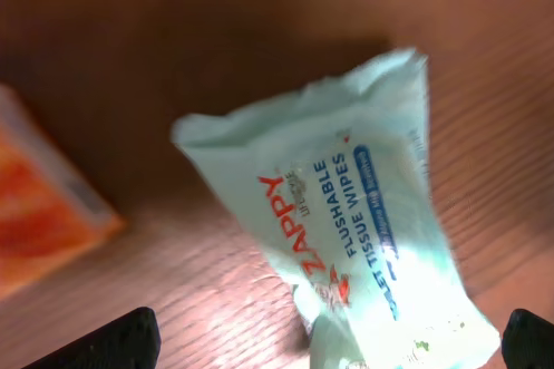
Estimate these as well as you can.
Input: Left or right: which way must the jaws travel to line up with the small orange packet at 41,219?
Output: Confirmed: left.
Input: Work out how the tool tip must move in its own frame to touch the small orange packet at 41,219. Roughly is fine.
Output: You'd move 3 in to the left, 1 in up and 1 in forward.
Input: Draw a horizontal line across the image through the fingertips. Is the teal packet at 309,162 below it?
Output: Nope.
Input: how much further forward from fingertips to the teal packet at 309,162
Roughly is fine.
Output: About 1 in, forward only.
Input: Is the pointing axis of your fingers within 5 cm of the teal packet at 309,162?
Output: Yep
